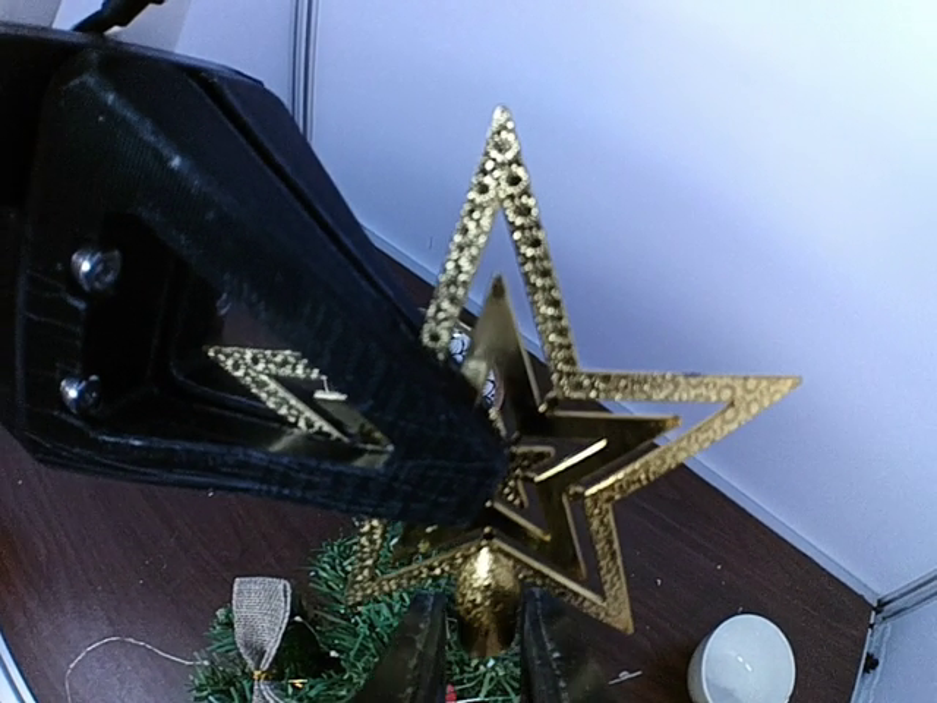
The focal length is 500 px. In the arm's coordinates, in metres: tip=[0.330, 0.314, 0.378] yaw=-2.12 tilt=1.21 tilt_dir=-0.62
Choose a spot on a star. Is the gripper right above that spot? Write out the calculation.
Star: at (545, 555)
Spot straight below the gripper: (484, 614)
Gap right in the image ≈ 0.007 m
Gap up in the image ≈ 0.004 m
Image right, in the arm's axes = (cos(yaw), sin(yaw)) = (cos(-2.12), sin(-2.12)) = (-0.522, -0.853)
Image up, in the arm's axes = (-sin(yaw), cos(yaw)) = (0.853, -0.522)
Move = gap right · image right + gap up · image up = 0.007 · (-0.522, -0.853) + 0.004 · (0.853, -0.522) = (0.000, -0.008) m
New position = tip + move = (0.330, 0.314) + (0.000, -0.008) = (0.330, 0.306) m
Length of the move = √(0.000² + (-0.008)²) = 0.008 m
Lined up (within 0.02 m)? 0.008 < 0.02, so yes
